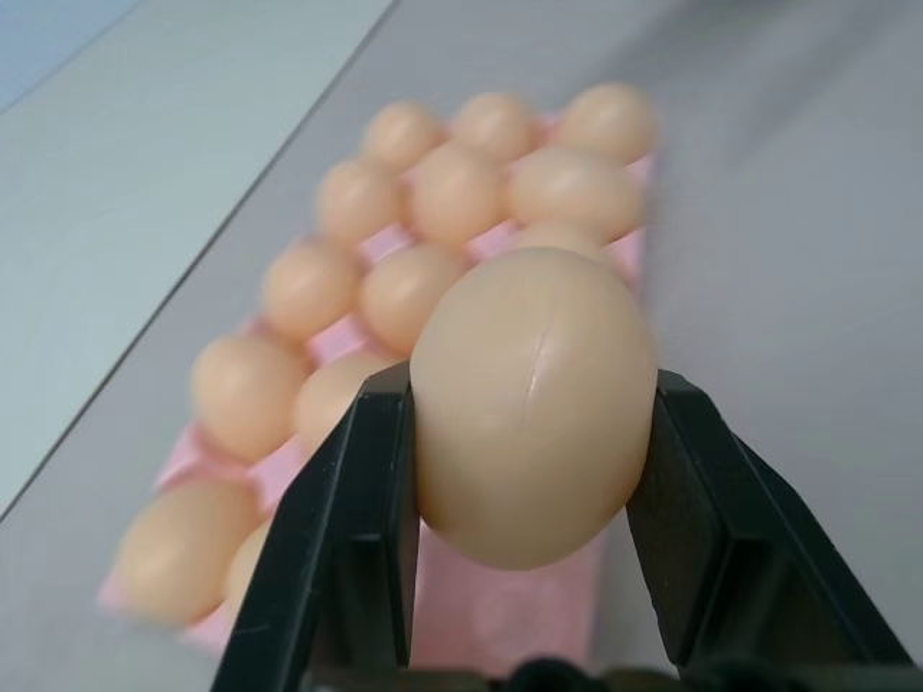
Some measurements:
I'm wondering whether the pale tan egg at (534, 364) is less wide than 2 centimetres.
Options: Yes | No
Answer:
No
